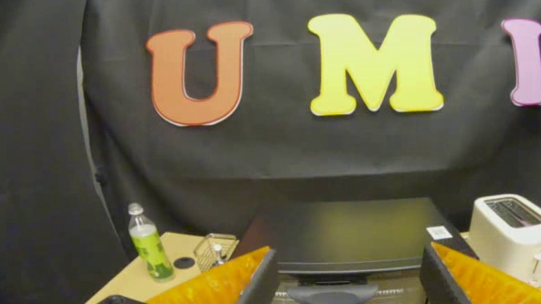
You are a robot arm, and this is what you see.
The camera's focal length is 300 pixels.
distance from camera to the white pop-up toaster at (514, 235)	33.9 cm
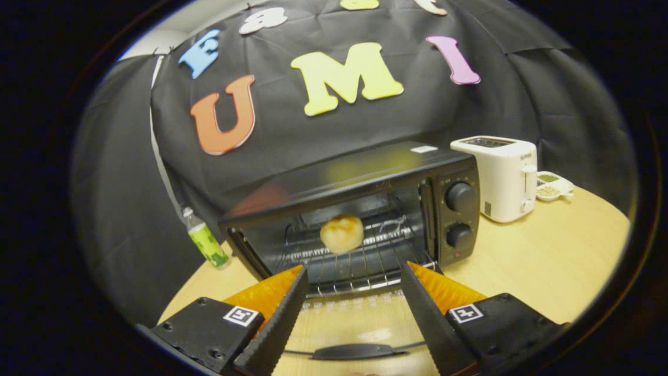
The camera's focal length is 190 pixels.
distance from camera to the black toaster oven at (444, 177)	18.0 cm
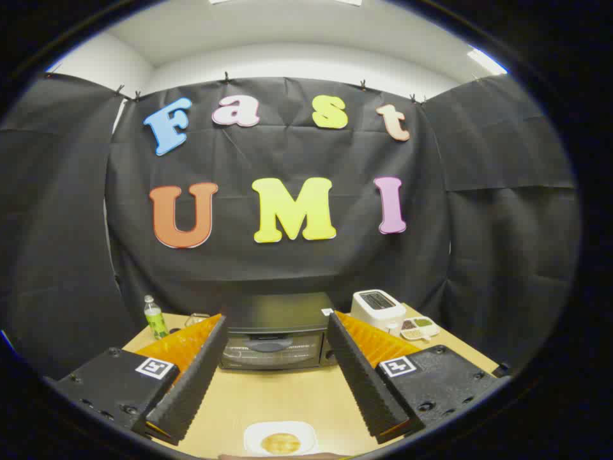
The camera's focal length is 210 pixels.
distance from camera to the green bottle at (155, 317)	46.8 cm
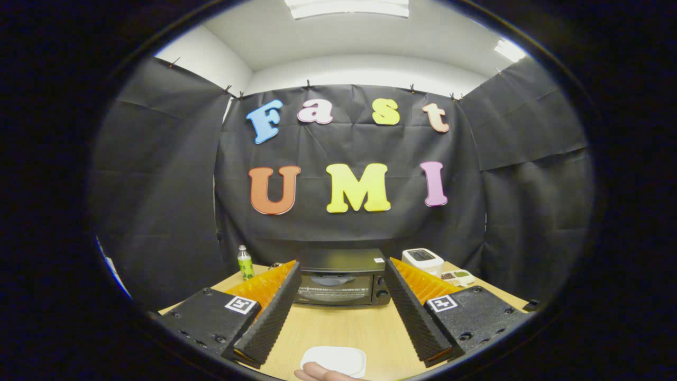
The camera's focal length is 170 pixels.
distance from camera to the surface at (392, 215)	90.0 cm
